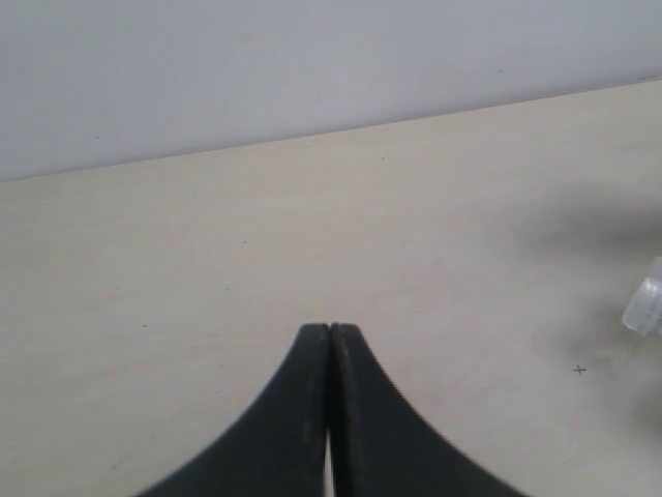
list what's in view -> pale tabletop, plain wall, dark gripper, whitish cylindrical item at right edge
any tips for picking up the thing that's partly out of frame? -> Move the camera right to see all of it first, then grip gently across its sides.
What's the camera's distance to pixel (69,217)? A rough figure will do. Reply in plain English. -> Pixel (69,217) sits 523 mm from the camera.
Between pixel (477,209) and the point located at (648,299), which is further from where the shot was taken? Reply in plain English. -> In terms of distance to the camera, between the point located at (648,299) and pixel (477,209) the larger belongs to pixel (477,209).
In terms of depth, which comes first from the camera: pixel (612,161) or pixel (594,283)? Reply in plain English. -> In the depth comparison of pixel (612,161) and pixel (594,283), the closer one is pixel (594,283).
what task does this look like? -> unclear, nothing is being gripped yet
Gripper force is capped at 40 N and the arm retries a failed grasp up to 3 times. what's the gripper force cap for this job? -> The gripper force is capped at 40 N.
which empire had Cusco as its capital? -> Cusco was the capital of the Inca Empire.
